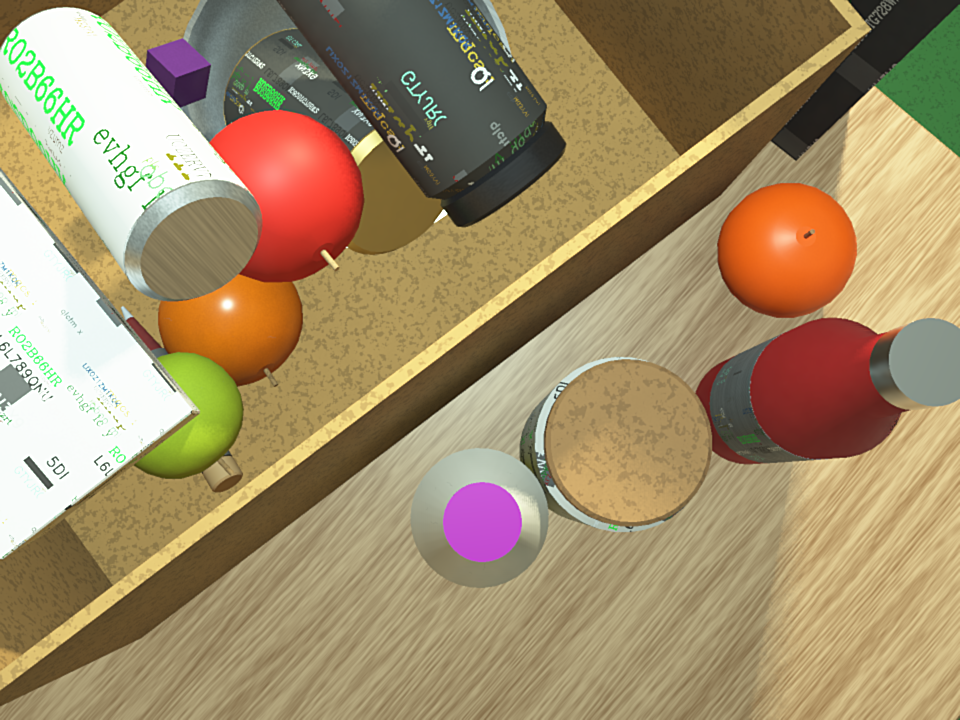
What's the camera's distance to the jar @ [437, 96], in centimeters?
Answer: Looks like 42.1cm.
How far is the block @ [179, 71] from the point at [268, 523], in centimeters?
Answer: About 22.3cm apart.
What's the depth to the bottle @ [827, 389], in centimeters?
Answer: Around 41.0cm.
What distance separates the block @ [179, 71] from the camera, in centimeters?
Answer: Estimated at 51.3cm.
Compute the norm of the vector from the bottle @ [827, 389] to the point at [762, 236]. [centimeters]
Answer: Around 14.4cm, point to point.
